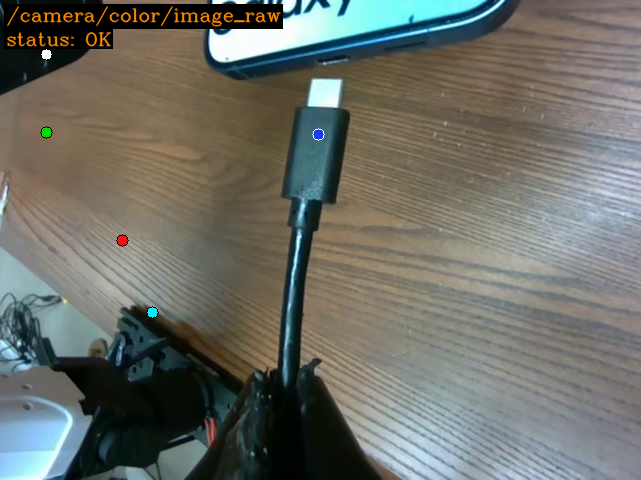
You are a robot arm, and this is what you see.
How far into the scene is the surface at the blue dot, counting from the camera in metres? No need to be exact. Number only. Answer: 0.10
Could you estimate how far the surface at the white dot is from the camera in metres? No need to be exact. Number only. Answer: 0.18
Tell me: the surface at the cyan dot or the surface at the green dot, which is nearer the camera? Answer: surface at the cyan dot
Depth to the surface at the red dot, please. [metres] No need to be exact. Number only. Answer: 0.55
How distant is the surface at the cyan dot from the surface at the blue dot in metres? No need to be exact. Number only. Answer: 0.48
